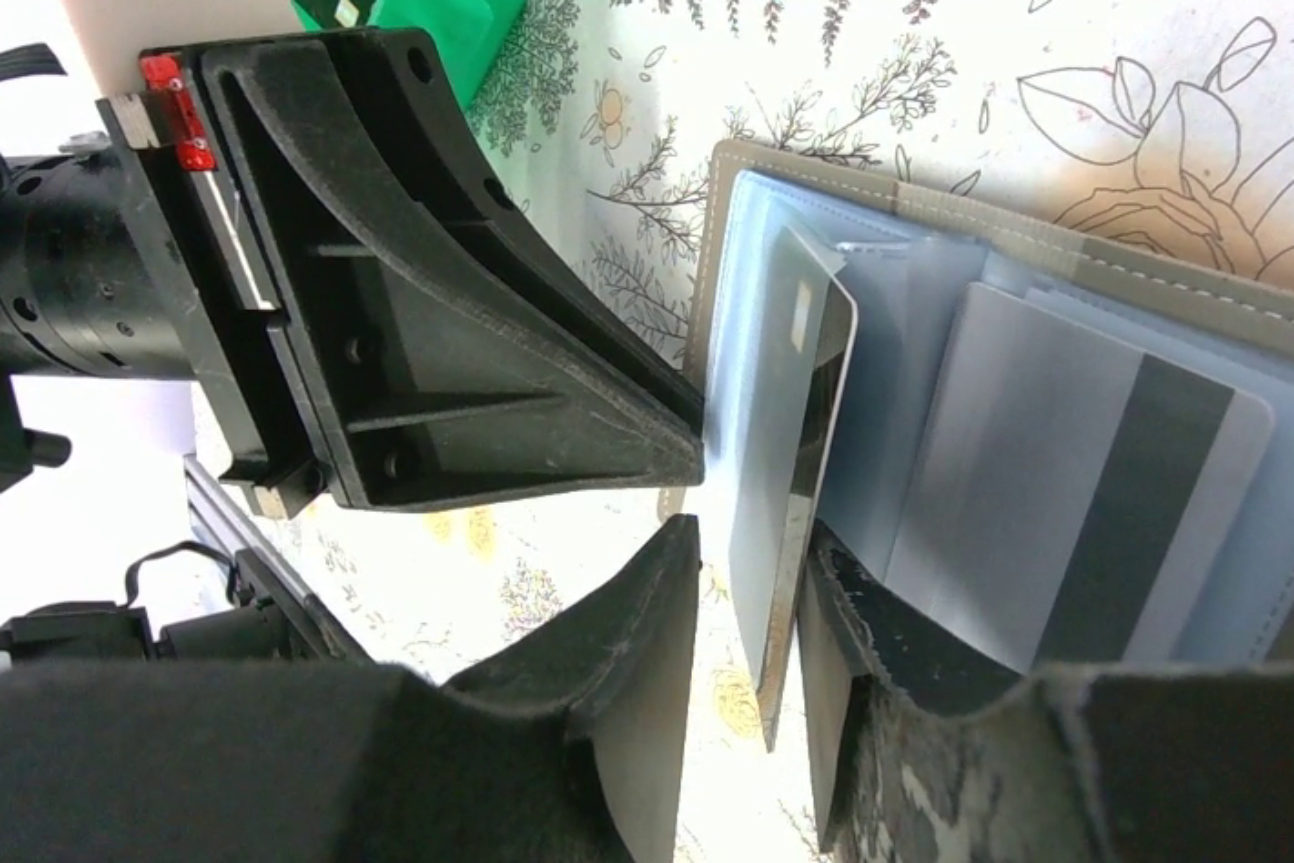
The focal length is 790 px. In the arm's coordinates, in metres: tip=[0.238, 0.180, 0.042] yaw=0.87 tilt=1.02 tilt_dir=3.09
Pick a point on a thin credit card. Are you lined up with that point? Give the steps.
Thin credit card: at (1092, 448)
Spot straight below the gripper: (769, 525)
Gap right in the picture ≈ 0.056 m
Gap up in the picture ≈ 0.019 m
Picture right, in the arm's axes = (cos(yaw), sin(yaw)) = (cos(0.87), sin(0.87)) = (0.645, 0.764)
Picture up, in the arm's axes = (-sin(yaw), cos(yaw)) = (-0.764, 0.645)
Move = gap right · picture right + gap up · picture up = 0.056 · (0.645, 0.764) + 0.019 · (-0.764, 0.645) = (0.022, 0.055) m
Goal = tip + move = (0.238, 0.180) + (0.022, 0.055) = (0.260, 0.235) m
Distance to move = √(0.022² + 0.055²) = 0.059 m
Lined up (within 0.02 m)? 0.059 ≥ 0.02, so no
